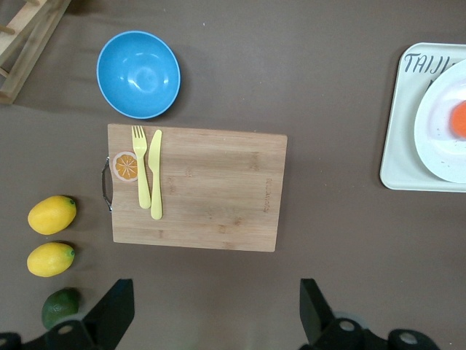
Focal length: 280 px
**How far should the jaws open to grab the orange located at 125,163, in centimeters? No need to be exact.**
4 cm

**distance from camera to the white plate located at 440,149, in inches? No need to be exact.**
21 in

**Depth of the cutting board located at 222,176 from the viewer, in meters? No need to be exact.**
0.53 m

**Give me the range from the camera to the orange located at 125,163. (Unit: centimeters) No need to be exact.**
52 cm

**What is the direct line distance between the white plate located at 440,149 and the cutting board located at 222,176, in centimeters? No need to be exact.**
42 cm

